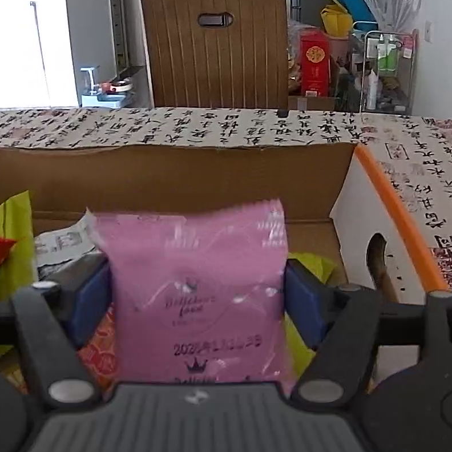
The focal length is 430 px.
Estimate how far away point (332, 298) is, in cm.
9.3
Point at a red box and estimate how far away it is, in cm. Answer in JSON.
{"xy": [315, 44], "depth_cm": 169.5}
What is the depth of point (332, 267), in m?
0.253
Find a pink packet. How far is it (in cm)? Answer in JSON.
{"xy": [198, 283], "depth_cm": 11.7}
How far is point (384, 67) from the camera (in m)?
1.672
